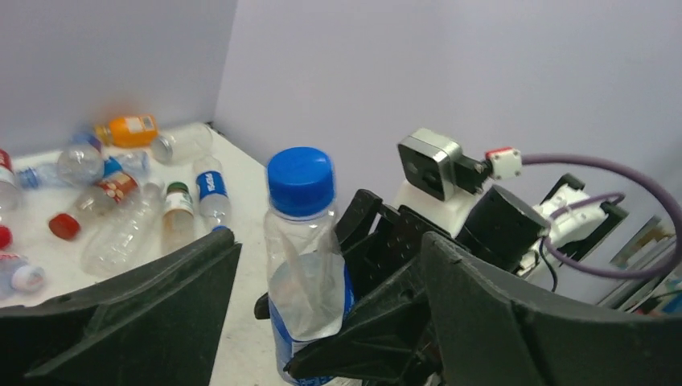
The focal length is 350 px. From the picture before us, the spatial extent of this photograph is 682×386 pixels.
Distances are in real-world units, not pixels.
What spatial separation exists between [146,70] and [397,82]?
1.793 ft

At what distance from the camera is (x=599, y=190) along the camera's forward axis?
24.54 inches

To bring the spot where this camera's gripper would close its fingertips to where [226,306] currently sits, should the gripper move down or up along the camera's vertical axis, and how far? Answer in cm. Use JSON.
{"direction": "down", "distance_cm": 2.6}

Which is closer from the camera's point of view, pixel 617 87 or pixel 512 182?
pixel 617 87

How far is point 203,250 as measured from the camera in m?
0.12

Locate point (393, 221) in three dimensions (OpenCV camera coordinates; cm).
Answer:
(4.0, 1.8, 25.9)

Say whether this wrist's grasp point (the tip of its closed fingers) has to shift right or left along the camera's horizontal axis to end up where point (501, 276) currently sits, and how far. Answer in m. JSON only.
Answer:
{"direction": "right", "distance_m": 0.049}

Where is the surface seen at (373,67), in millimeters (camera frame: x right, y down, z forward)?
(74, -279, 744)

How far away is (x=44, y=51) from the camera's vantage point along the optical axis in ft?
1.91

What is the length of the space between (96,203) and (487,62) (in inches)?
28.57

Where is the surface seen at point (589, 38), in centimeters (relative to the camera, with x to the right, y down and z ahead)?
(41.3, -26.3, 56.7)

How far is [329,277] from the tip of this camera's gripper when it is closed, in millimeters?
36

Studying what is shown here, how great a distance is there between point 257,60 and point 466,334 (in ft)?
2.97

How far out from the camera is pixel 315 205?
0.15 m

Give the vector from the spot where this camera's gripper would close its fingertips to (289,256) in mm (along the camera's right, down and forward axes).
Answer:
(-18, 11, 13)

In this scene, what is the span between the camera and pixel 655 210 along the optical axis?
0.60 meters

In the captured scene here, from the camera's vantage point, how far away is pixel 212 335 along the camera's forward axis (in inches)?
4.81

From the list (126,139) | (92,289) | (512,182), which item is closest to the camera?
(92,289)

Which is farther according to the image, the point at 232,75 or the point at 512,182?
the point at 232,75

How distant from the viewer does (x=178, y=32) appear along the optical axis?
2.513 ft

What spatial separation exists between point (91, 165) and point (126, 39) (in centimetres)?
27.8

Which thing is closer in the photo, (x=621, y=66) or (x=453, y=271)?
(x=453, y=271)

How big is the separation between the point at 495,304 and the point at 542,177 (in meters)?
0.68

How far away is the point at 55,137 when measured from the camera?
67.8 cm

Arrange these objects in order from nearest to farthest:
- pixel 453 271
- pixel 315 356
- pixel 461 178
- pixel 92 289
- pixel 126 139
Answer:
1. pixel 92 289
2. pixel 453 271
3. pixel 315 356
4. pixel 461 178
5. pixel 126 139

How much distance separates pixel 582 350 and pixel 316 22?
0.84 m

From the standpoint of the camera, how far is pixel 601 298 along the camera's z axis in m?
0.66
